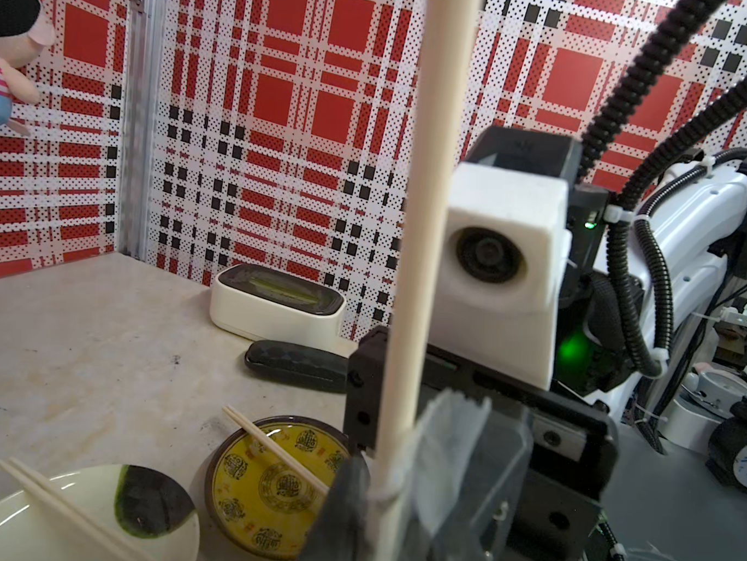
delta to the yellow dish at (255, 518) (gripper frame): 112 millimeters left, then 228 millimeters down, then 126 millimeters forward
